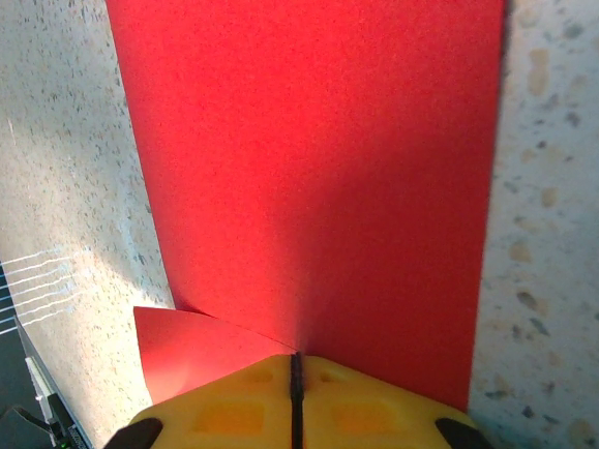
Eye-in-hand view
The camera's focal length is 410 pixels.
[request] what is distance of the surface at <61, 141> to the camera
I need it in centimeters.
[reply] Close to 19.1cm.
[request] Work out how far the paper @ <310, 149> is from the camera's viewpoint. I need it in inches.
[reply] 2.9in from the camera.
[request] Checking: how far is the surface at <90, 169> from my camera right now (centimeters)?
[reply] 16.9cm from the camera.
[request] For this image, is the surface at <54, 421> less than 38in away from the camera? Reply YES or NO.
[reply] YES.
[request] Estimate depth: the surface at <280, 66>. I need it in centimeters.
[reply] 7.4cm.
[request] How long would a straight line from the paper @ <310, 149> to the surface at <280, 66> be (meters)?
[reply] Somewhere around 0.016m.
